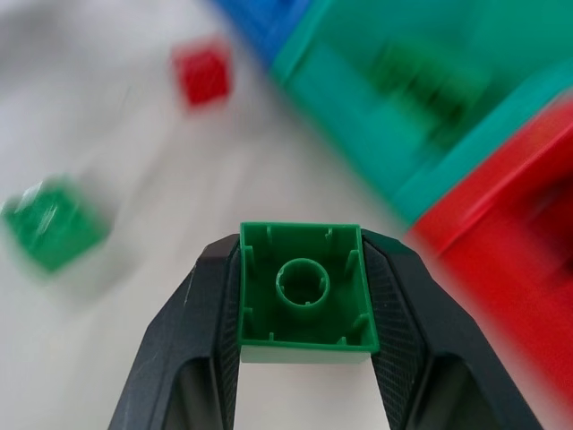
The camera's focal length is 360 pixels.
Prompt: In the camera's frame, what displacement brings the red block at column 201, row 66 to where the green block at column 305, row 311 is? Give left/right, up/down and forward/back. Round it.
Response: right 5 cm, down 11 cm and back 12 cm

Prompt: is the red block at column 201, row 66 less than 1.7 cm across
Yes or no?
Response: no

